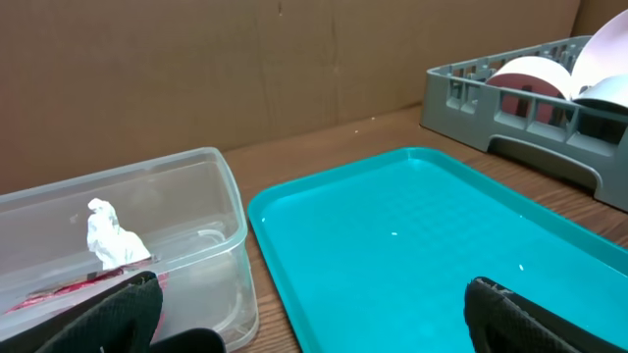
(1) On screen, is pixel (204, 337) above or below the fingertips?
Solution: Pixel (204, 337) appears below the fingertips in the camera image.
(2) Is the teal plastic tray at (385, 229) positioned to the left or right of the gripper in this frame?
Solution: I'd say right.
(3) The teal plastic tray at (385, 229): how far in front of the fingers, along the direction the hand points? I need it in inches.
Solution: 9.1 inches from the fingertips.
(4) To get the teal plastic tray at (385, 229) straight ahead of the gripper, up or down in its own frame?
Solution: It's down in the gripper's frame.
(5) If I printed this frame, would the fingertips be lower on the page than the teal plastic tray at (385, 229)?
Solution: Yes.
